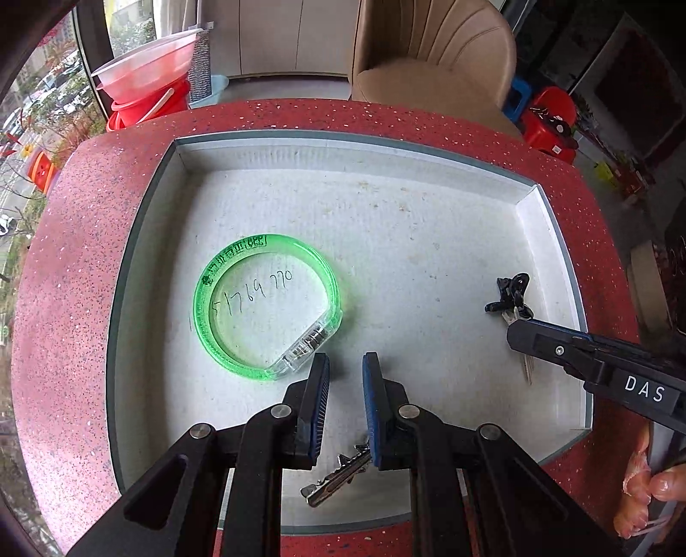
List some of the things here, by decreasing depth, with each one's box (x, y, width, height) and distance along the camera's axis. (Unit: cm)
1. white cardboard tray: [107, 130, 486, 403]; 16.6 cm
2. black claw clip: [484, 273, 49, 46]; 15.2 cm
3. green bracelet: [193, 234, 149, 146]; 12.6 cm

